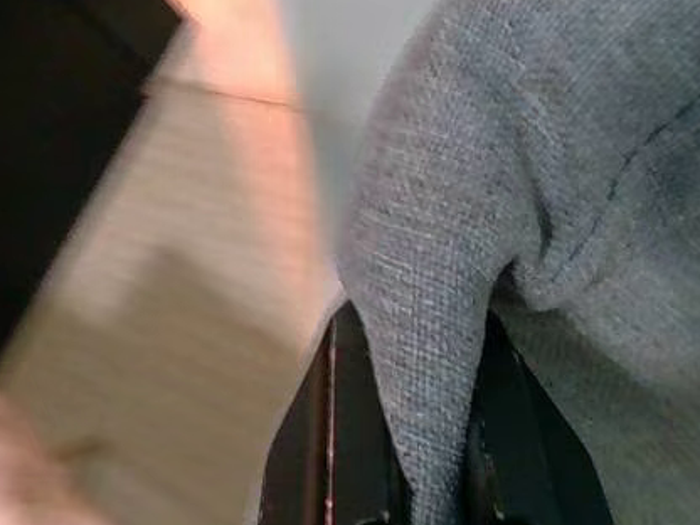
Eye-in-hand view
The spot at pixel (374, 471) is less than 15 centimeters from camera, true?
Yes
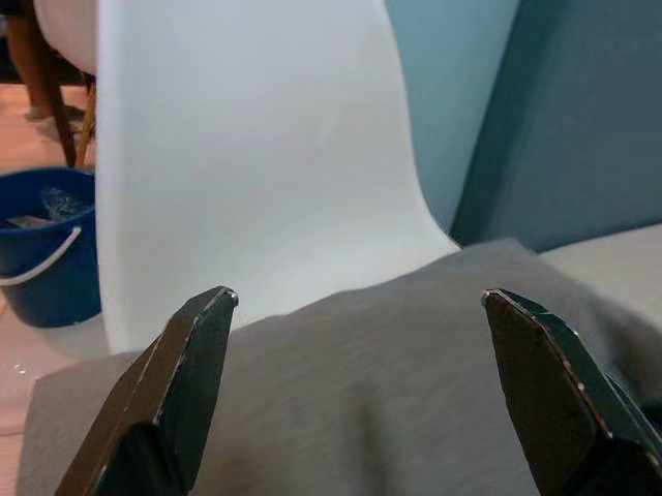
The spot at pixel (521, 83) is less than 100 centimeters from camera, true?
Yes
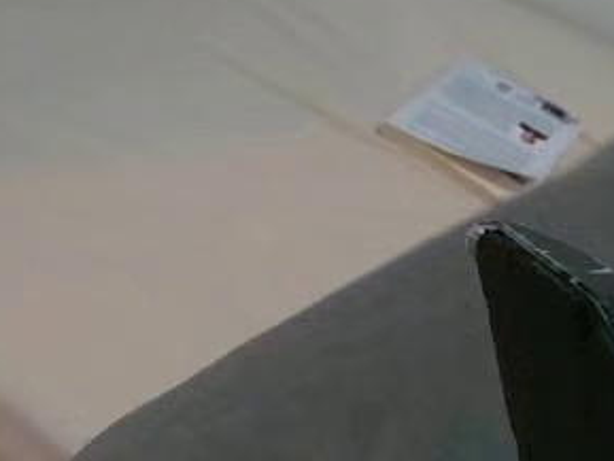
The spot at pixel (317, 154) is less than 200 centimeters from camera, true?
Yes
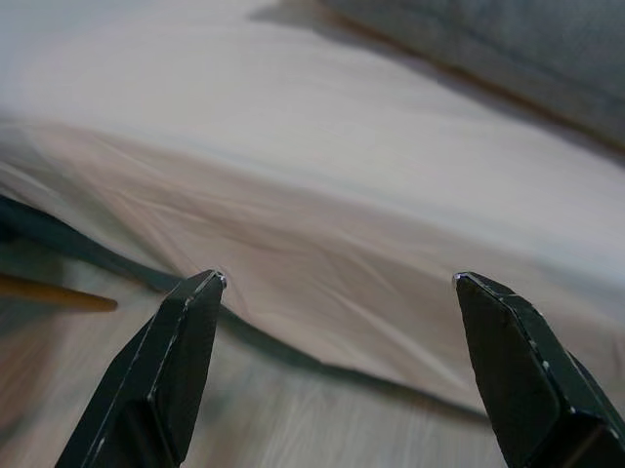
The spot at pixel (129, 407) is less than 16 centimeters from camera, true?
Yes
